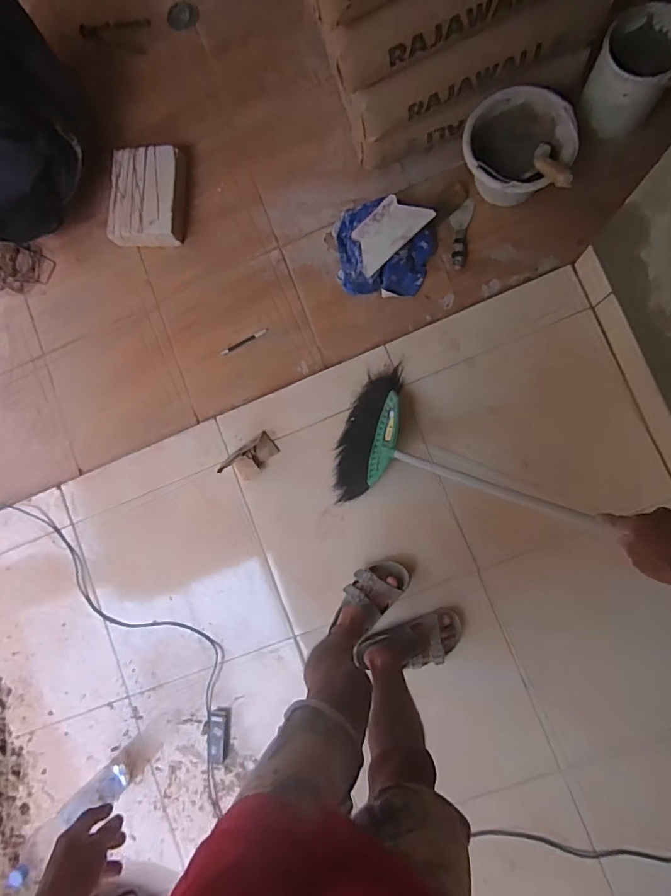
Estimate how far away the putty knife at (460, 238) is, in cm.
127.4
